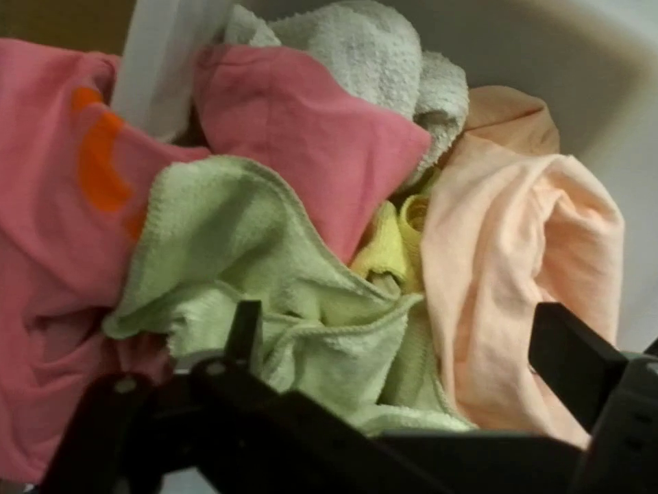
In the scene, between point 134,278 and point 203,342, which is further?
point 203,342

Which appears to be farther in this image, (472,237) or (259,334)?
(472,237)

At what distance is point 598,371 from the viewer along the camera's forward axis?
129 mm

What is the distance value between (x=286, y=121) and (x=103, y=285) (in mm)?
102

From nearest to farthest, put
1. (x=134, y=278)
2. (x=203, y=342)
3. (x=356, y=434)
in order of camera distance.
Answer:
(x=356, y=434) → (x=134, y=278) → (x=203, y=342)

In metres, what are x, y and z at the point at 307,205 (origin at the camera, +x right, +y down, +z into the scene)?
(-0.009, -0.018, 0.215)

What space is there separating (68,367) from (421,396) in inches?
6.77

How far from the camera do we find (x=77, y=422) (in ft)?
0.31

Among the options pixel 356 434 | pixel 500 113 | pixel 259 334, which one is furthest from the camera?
pixel 500 113

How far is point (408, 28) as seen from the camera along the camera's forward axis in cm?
23.4

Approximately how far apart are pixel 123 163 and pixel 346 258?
104 millimetres

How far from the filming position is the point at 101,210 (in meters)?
0.20

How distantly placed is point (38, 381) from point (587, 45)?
32.8 cm

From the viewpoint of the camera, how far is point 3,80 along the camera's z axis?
0.23m

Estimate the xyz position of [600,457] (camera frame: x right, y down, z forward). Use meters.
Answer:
(0.043, 0.033, 0.081)

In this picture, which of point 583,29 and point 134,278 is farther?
point 583,29

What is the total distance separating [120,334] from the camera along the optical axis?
0.23m

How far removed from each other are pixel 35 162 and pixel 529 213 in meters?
0.22

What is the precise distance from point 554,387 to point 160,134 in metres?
0.17

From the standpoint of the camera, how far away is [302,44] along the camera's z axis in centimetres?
22.4

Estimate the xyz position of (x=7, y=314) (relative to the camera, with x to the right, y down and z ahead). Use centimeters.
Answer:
(-17.2, 3.6, 26.1)

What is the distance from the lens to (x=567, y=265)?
0.24m

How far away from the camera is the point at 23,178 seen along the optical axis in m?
0.21
